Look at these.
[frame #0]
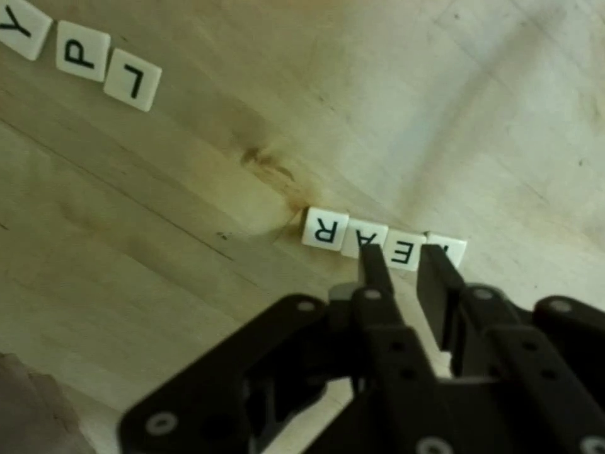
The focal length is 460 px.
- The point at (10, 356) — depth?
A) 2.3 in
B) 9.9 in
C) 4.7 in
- B)
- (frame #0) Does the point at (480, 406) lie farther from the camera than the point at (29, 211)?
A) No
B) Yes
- A)
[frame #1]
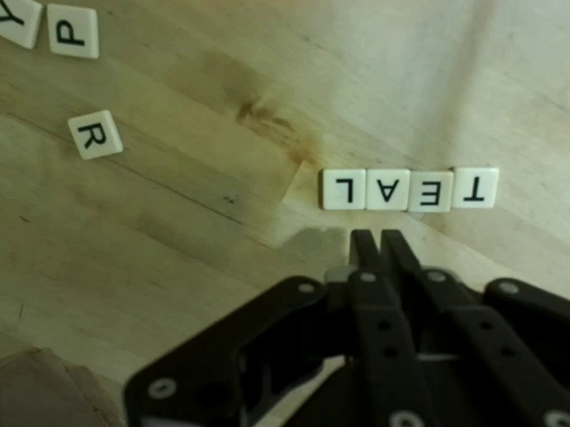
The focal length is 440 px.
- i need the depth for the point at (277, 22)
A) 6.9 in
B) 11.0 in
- A)
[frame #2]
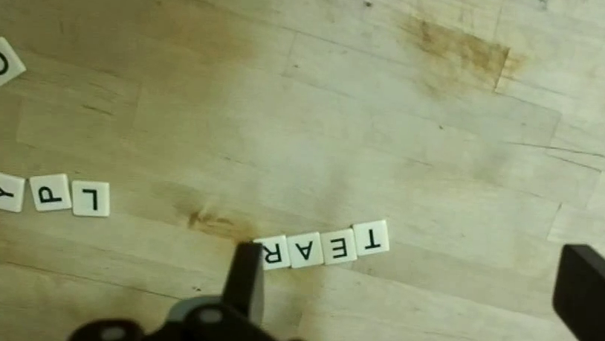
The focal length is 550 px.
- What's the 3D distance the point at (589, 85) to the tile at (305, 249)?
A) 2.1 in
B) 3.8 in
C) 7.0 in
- C)
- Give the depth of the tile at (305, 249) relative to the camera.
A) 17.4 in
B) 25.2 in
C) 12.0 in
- C)
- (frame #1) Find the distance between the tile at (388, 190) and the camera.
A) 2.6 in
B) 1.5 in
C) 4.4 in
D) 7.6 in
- D)
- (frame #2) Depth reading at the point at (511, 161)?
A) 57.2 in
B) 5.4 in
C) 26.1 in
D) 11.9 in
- D)
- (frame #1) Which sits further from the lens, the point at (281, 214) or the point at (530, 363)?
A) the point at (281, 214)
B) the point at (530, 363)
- A)
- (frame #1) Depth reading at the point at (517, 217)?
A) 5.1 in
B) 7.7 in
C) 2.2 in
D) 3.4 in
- B)
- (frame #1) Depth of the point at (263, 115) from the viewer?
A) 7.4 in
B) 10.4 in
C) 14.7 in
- A)
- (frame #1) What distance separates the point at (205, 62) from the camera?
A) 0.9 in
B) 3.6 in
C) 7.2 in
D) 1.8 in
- C)
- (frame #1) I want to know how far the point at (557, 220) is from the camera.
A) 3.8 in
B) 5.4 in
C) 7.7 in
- C)
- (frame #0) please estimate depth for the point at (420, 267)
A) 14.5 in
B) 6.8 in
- B)
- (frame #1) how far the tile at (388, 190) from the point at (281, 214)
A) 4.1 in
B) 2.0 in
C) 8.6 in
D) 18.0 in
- B)
